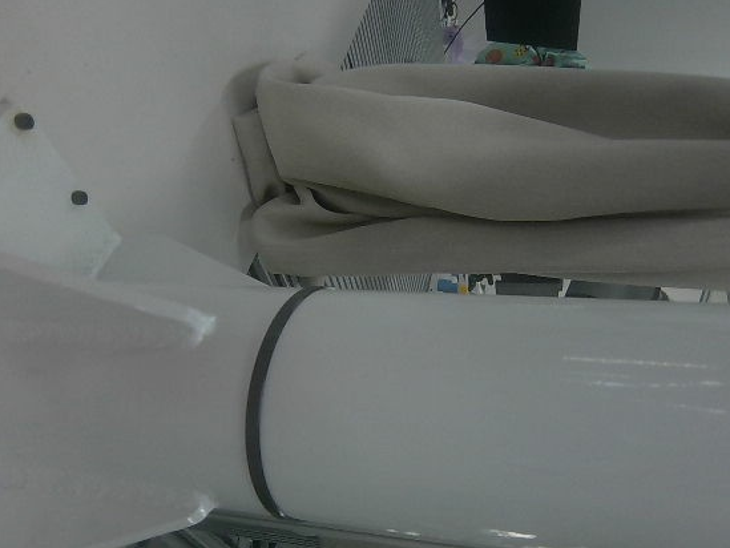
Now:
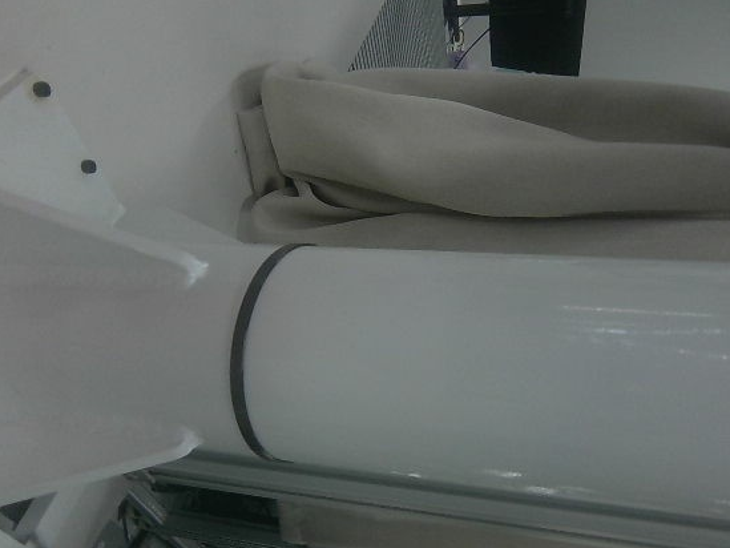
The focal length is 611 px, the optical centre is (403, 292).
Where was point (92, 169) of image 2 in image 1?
[83, 200]
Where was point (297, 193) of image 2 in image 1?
[298, 200]
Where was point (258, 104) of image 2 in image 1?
[254, 107]
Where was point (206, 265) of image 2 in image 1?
[214, 318]
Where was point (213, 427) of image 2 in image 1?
[227, 489]
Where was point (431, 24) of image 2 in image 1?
[425, 4]
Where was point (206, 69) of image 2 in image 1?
[199, 76]
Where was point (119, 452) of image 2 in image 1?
[129, 523]
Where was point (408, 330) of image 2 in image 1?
[438, 395]
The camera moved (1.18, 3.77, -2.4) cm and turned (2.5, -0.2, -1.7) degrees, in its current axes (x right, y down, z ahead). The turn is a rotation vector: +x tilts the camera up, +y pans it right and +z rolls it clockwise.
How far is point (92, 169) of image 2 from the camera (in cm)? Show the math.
Match in image 1: (83, 200)
Lens distortion: small
Corrected for the turn = (83, 200) rotated by (-2.5, 0.2, 1.7) degrees = (90, 218)
Disparity in y = 218 − 169 = 49 px
Pixels from centre = 218 − 292 = -74 px
Depth = (focal length × move down − pixels from centre × move ahead) ÷ disparity = (611 × 3.77 − (-74) × (-2.4)) ÷ 49 = (2303.47 − 177.6) ÷ 49 = 2125.87 ÷ 49 = 43.4 cm
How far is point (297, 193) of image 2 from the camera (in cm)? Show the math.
Match in image 1: (298, 200)
Lens distortion: small
Corrected for the turn = (298, 200) rotated by (-2.5, 0.2, 1.7) degrees = (303, 224)
Disparity in y = 224 − 193 = 31 px
Pixels from centre = 224 − 292 = -68 px
Depth = (focal length × move down − pixels from centre × move ahead) ÷ disparity = (611 × 3.77 − (-68) × (-2.4)) ÷ 31 = (2303.47 − 163.2) ÷ 31 = 2140.27 ÷ 31 = 69.0 cm
